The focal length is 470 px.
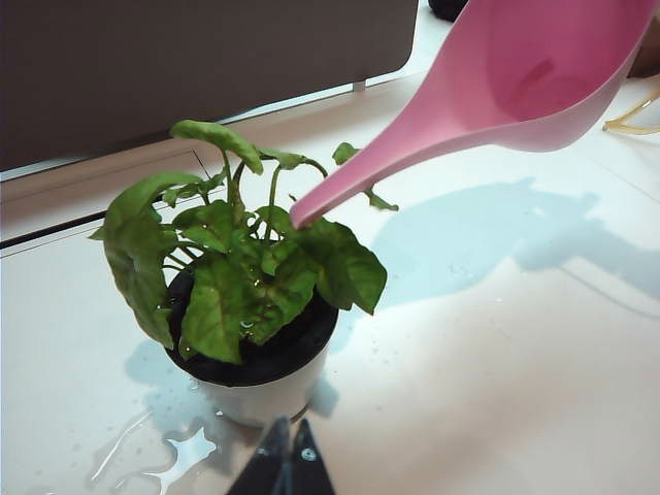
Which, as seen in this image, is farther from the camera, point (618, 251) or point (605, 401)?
point (618, 251)

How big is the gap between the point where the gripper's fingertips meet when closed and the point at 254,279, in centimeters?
18.2

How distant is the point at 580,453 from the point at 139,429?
385 mm

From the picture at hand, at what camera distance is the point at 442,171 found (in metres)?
0.687

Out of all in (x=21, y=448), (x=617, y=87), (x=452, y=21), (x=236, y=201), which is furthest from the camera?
(x=452, y=21)

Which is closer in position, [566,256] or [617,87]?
[617,87]

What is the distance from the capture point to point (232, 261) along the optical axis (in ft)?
0.872

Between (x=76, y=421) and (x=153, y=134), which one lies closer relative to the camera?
(x=76, y=421)

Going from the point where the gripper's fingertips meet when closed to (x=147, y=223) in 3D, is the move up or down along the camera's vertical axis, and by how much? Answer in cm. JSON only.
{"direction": "up", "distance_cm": 4.9}

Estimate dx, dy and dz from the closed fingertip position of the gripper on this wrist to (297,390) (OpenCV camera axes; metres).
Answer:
(-0.022, 0.071, 0.264)

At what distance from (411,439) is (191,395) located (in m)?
0.206

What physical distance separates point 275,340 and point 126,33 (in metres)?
0.481

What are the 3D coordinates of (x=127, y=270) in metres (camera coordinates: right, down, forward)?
(-0.098, 0.010, 0.219)

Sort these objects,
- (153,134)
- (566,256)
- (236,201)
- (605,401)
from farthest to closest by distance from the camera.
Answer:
(153,134) → (566,256) → (605,401) → (236,201)

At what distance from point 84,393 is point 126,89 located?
40.9 centimetres

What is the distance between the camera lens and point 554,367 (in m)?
0.464

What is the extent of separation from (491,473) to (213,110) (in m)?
0.612

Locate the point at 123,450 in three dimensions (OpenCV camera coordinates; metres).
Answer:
(-0.184, 0.172, 0.403)

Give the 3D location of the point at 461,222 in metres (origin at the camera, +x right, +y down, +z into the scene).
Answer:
(0.160, -0.035, 0.611)

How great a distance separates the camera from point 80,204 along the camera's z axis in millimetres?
623

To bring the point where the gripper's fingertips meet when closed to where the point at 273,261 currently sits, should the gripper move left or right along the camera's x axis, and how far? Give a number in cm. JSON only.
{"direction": "left", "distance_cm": 2.9}

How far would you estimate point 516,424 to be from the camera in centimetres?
42.4

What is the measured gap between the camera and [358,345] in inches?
18.84

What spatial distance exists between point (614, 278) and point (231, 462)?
46.0cm

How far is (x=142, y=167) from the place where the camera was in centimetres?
68.1

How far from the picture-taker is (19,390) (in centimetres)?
43.9

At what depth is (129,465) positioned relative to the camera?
394mm
